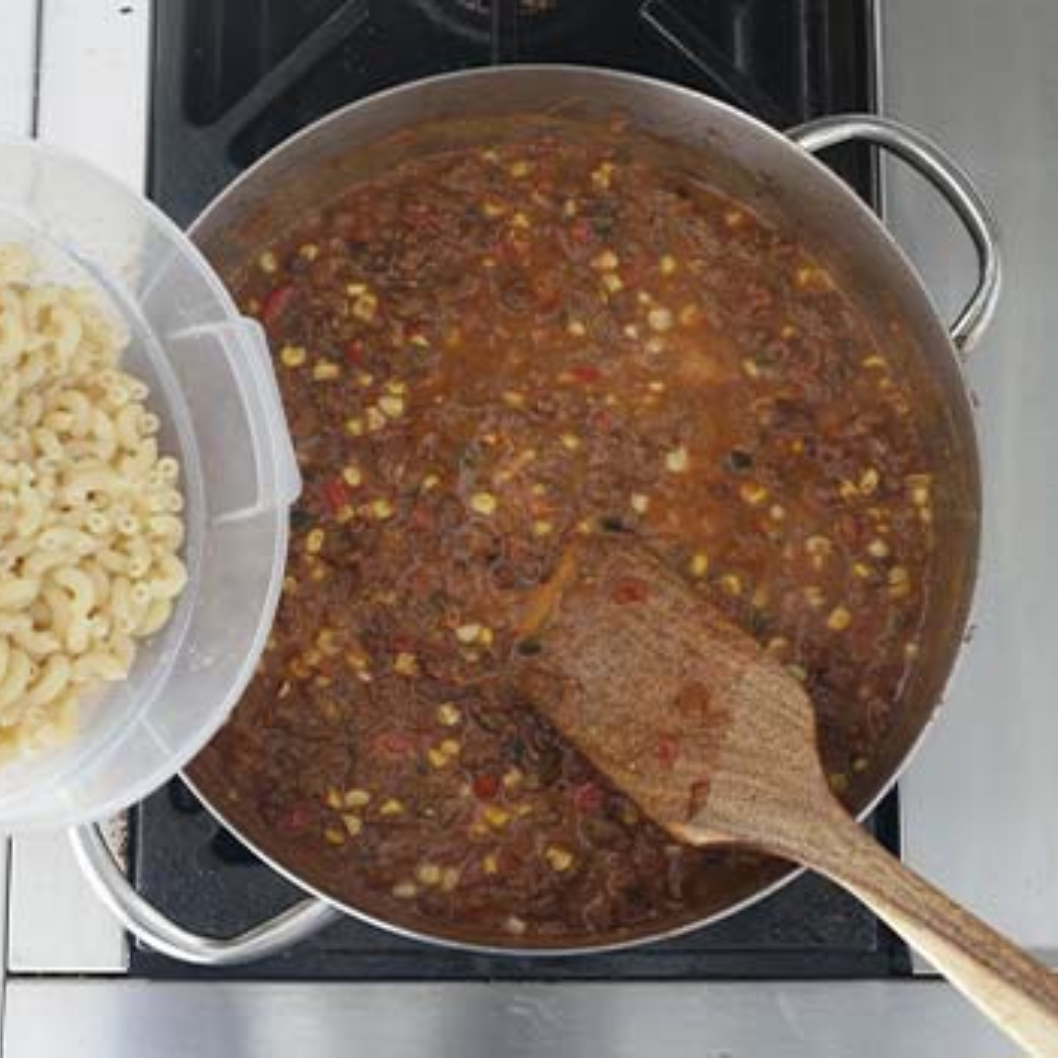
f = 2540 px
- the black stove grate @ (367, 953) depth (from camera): 37 inches
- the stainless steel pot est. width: 12 inches
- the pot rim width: 12 inches
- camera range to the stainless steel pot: 37 inches
